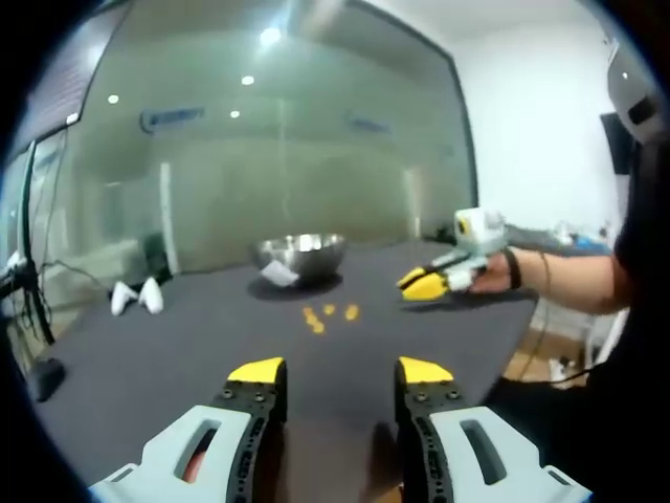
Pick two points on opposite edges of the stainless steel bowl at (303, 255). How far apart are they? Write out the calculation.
Physical size ≈ 17.4 cm
Edges: (251, 259), (341, 259)
Apparent size = 341 - 251 = 90 px
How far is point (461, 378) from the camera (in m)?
0.163
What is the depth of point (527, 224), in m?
1.282
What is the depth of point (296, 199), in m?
0.775
